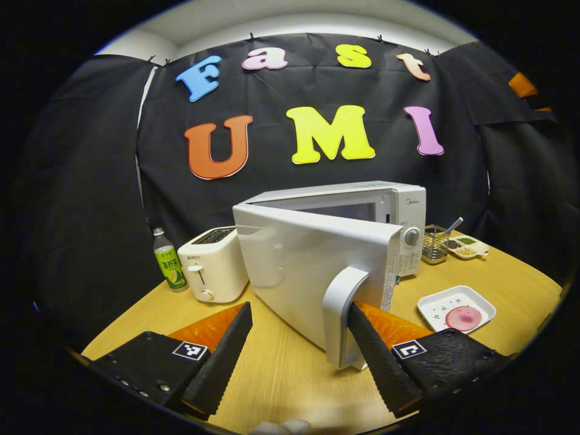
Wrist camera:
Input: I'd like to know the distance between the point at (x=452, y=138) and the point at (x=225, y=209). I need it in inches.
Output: 45.0 in.
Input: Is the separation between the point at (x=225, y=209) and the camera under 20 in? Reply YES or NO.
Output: NO.
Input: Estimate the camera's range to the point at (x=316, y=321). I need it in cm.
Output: 21.1 cm.
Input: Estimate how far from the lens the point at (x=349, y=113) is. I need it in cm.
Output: 68.5 cm.
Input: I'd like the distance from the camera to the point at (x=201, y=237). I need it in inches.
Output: 18.7 in.
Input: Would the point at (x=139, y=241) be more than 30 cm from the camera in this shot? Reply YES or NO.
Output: YES.
